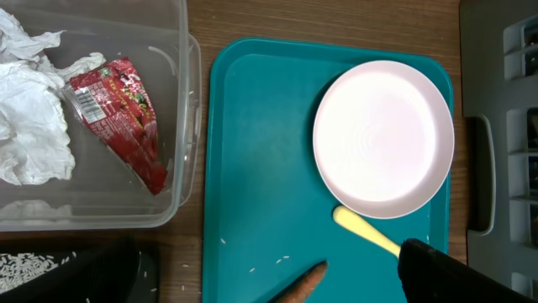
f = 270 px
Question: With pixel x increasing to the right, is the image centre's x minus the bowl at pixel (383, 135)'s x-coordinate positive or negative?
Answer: negative

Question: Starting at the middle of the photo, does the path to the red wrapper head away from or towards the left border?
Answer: towards

